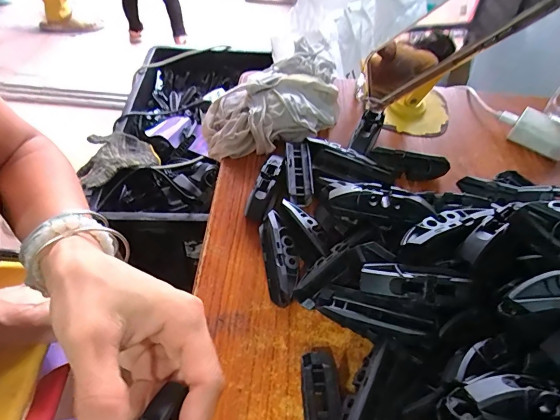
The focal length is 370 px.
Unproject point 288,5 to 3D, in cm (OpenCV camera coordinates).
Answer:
(4.2, -101.7, 184.7)

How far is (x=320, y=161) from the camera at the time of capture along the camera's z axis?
0.33 meters

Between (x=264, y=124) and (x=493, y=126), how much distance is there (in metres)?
0.25

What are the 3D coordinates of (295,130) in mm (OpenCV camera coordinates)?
(14, -76, 354)

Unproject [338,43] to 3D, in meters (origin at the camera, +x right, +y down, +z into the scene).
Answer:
(0.100, -0.287, 0.642)

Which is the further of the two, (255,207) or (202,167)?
(202,167)

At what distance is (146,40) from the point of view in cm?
159.6

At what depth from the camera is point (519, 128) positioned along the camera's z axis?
1.263 ft

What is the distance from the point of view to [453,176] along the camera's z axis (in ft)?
1.16

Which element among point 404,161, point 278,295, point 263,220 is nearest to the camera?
point 278,295

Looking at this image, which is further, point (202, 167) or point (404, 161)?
point (202, 167)

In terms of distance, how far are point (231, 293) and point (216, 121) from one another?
0.604 ft

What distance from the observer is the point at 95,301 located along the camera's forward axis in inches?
6.97

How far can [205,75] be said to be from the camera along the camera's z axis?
1026mm

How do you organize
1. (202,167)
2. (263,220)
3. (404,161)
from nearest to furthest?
(263,220) < (404,161) < (202,167)

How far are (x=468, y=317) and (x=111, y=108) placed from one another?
4.297ft

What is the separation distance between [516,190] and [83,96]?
4.447 ft

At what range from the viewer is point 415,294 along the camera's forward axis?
0.21 metres

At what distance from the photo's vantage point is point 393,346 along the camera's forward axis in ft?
0.73

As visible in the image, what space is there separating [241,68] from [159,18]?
79.3cm

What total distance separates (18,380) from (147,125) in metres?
0.60

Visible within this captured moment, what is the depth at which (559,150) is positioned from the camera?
0.37 metres

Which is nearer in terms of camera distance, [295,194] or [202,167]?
[295,194]
